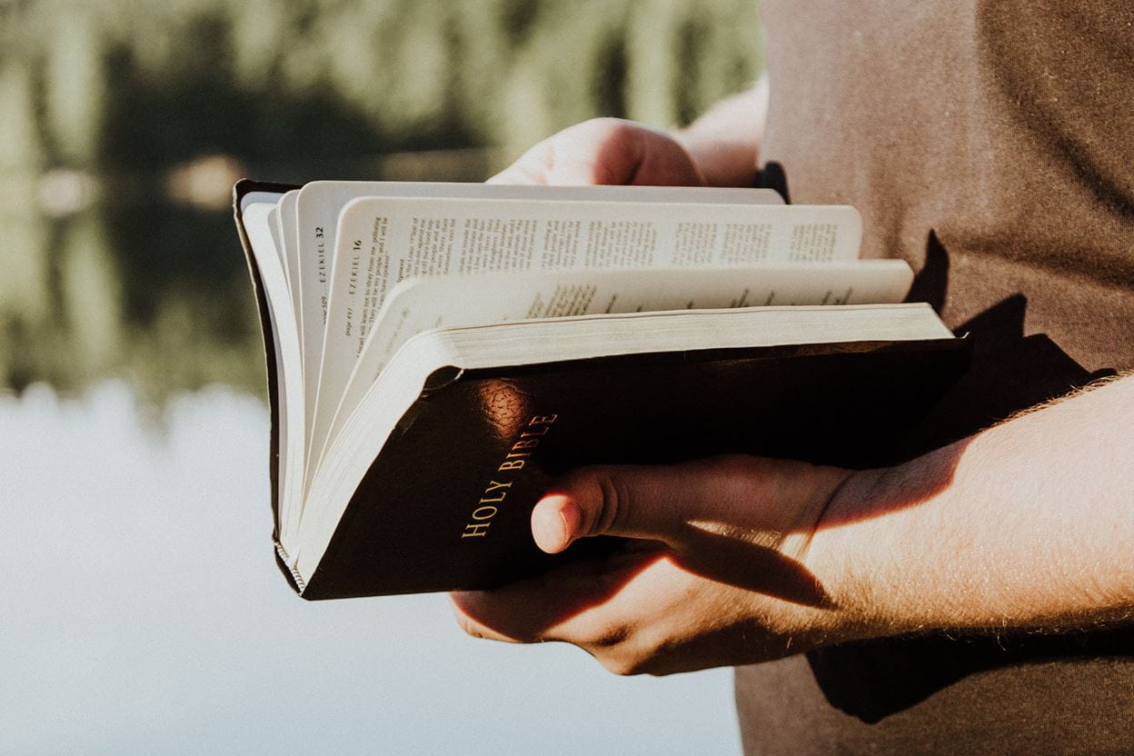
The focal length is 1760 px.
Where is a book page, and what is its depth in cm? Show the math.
Location: (600, 301)
Edges: (369, 337), (904, 264)
Size in the image = √((904 − 369)² + (337 − 264)²) = 540 px
Actual size ≈ 18.0 cm
Distance = focal length × actual size ÷ size in the image = 1760 × 18.0 ÷ 540 = 58.7 cm
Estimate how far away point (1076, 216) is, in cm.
62.6
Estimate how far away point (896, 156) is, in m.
0.69
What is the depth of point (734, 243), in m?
0.65
